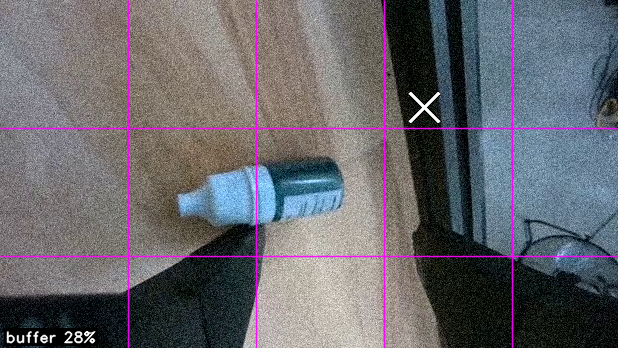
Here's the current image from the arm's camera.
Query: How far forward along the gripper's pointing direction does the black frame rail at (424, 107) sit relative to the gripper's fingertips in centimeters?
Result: 4.6
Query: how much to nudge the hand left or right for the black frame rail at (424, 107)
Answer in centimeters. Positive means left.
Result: -4.0
